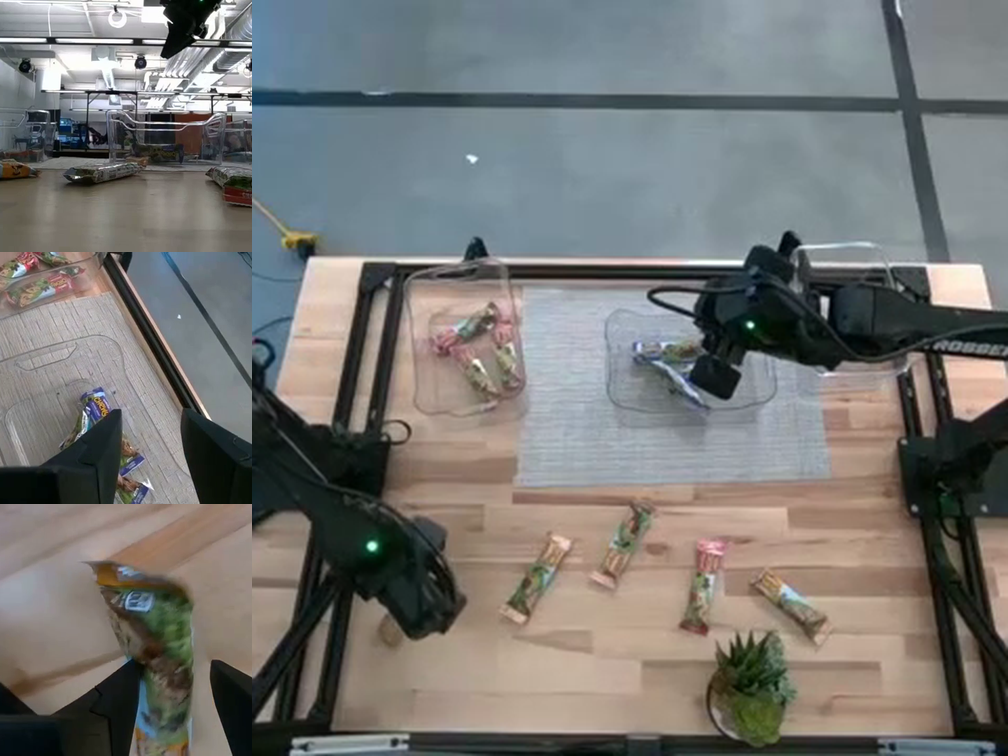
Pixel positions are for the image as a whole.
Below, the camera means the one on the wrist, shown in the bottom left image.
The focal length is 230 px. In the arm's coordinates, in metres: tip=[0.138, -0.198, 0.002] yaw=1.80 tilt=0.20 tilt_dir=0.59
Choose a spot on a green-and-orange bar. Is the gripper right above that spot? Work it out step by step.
Green-and-orange bar: at (155, 637)
Spot straight below the gripper: (178, 671)
Gap right in the picture ≈ -0.011 m
Gap up in the picture ≈ 0.021 m
Picture right, in the arm's axes = (cos(yaw), sin(yaw)) = (cos(1.80), sin(1.80)) = (-0.227, 0.974)
Picture up, in the arm's axes = (-sin(yaw), cos(yaw)) = (-0.974, -0.227)
Move = gap right · picture right + gap up · picture up = -0.011 · (-0.227, 0.974) + 0.021 · (-0.974, -0.227) = (-0.018, -0.015) m
Goal = tip + move = (0.138, -0.198) + (-0.018, -0.015) = (0.120, -0.213) m
Distance to move = √((-0.018)² + (-0.015)²) = 0.023 m
Lined up (within 0.02 m)? 0.023 ≥ 0.02, so no
